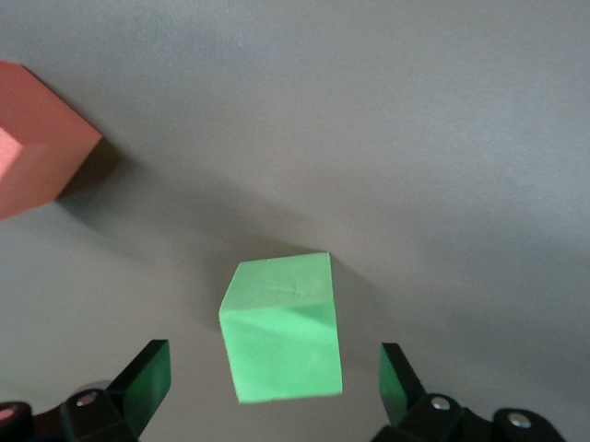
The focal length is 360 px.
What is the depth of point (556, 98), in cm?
19.1
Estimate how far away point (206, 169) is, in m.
0.216
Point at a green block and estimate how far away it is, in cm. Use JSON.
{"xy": [277, 312], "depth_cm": 16.9}
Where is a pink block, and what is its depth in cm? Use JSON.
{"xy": [46, 140], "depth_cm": 17.1}
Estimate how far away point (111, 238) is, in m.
0.235
